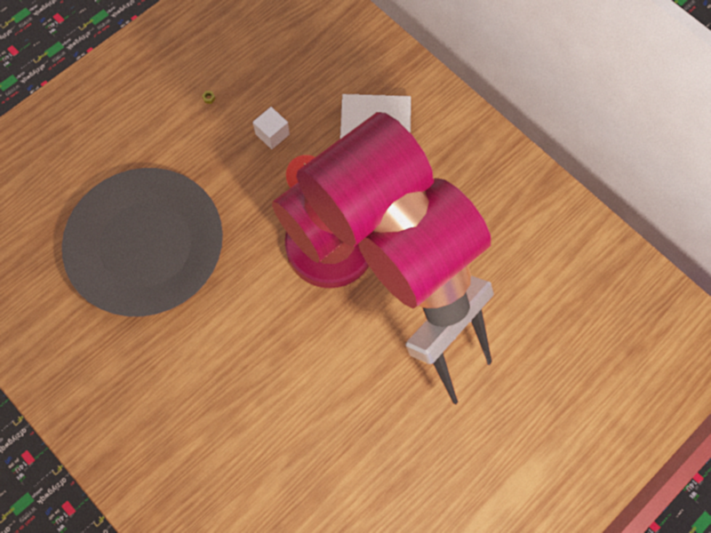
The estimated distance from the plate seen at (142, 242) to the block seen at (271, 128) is 0.28 m.
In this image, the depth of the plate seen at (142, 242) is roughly 1.35 m.
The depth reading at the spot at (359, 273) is 1.30 m.
